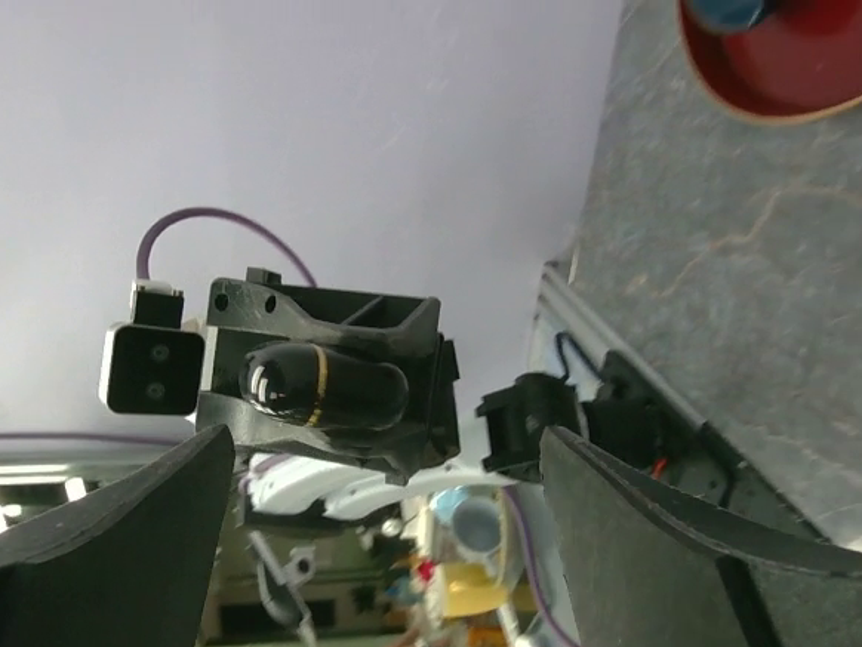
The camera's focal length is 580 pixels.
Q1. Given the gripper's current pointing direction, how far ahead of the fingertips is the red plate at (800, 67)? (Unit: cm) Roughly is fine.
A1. 27 cm

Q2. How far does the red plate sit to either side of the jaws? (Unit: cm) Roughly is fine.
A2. 25 cm to the right

